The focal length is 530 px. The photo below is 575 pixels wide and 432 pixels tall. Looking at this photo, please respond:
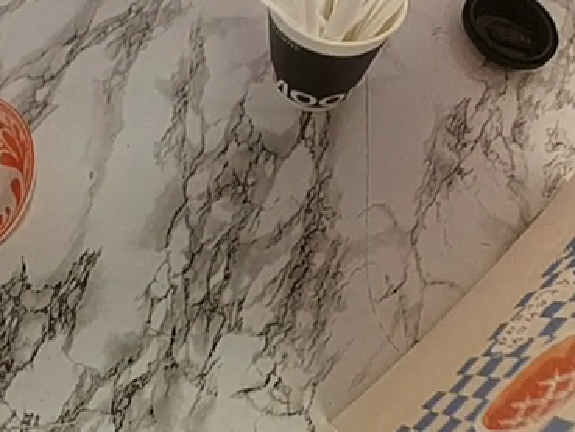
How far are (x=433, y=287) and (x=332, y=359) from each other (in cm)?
8.9

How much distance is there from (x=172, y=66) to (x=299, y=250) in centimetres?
17.2

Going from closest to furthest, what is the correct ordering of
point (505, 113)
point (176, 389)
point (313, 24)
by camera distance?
point (313, 24), point (176, 389), point (505, 113)

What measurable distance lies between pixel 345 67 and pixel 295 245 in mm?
123

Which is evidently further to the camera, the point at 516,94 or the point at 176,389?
the point at 516,94

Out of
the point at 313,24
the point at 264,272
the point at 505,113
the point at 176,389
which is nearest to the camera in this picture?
the point at 313,24

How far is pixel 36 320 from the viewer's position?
326mm

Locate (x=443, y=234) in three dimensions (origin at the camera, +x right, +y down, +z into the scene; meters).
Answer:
(0.114, 0.013, 0.373)

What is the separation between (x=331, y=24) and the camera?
10.83 inches

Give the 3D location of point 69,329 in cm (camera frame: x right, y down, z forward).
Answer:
(-14.6, 7.6, 32.7)

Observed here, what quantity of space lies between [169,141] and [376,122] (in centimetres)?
15.5

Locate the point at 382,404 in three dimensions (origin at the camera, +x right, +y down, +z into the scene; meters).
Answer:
(0.055, 0.109, 0.288)

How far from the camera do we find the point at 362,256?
36.2cm

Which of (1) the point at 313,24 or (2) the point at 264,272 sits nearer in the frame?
(1) the point at 313,24

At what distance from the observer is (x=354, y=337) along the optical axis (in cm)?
34.6

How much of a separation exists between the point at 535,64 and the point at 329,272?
250 millimetres

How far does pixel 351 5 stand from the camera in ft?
0.828

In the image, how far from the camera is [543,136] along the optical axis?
407 mm

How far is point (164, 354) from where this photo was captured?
0.330 meters

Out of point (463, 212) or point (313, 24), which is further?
point (463, 212)

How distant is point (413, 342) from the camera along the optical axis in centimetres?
34.8

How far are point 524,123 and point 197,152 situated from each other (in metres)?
0.268

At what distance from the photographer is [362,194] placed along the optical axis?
374mm
